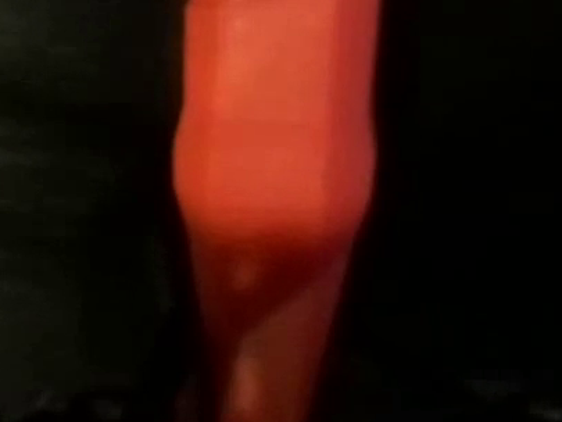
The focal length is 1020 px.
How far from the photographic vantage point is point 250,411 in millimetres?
145

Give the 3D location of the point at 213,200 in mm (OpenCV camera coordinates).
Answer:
(-9, -1, 135)

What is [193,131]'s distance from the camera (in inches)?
5.31

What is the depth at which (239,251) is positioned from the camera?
5.41 inches

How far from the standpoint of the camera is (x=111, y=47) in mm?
158

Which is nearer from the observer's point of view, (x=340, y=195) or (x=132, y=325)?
(x=340, y=195)

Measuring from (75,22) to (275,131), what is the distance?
0.043 m

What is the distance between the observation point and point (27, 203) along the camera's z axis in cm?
16.6

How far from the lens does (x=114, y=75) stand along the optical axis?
159 millimetres

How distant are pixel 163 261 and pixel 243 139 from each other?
1.82 inches

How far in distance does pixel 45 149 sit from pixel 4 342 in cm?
3.7

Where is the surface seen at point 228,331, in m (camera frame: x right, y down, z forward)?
(-0.007, 0.017, 0.141)

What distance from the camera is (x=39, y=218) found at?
167 mm

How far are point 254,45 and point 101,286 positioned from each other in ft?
0.202

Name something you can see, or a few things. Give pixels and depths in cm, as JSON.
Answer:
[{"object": "red handle", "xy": [282, 71], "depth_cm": 13.0}]

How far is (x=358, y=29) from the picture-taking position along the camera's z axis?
13.2cm
